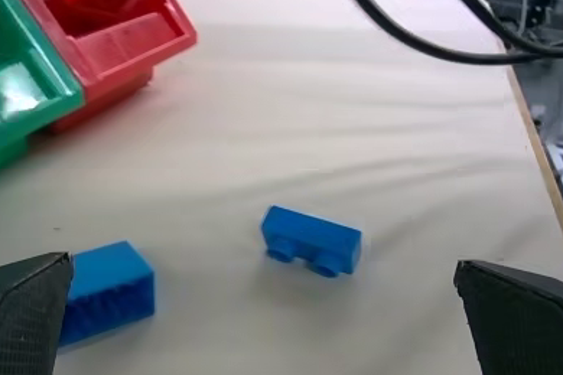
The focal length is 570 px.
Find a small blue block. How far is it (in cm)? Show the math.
Pixel: (324, 244)
Edges: (262, 228), (359, 258)
Apparent span = sqrt((359 - 262)^2 + (258 - 228)^2) = 102 px
True span: about 3.6 cm
Distance = focal length * true span / apparent span = 570 * 3.6 / 102 = 20.1 cm
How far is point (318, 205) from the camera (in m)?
0.236
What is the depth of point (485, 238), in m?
0.220
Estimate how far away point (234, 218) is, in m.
0.223
